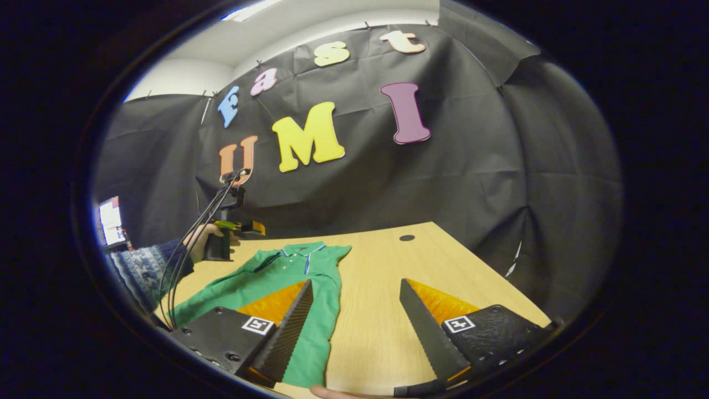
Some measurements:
how far away is the point at x=460, y=257 from the point at x=265, y=114
I need it in cm. No need to be exact.
Answer:
114 cm.
Estimate the distance from the camera to the point at x=460, y=257. I need it in cm. No need to be exact.
Answer:
38 cm.
Identify the one closer to the camera: the point at x=459, y=241 or the point at x=227, y=265.
Answer:
The point at x=227, y=265.
Please tell me whether the point at x=438, y=116 or the point at x=312, y=132 is farther from the camera.
Answer:
The point at x=312, y=132.
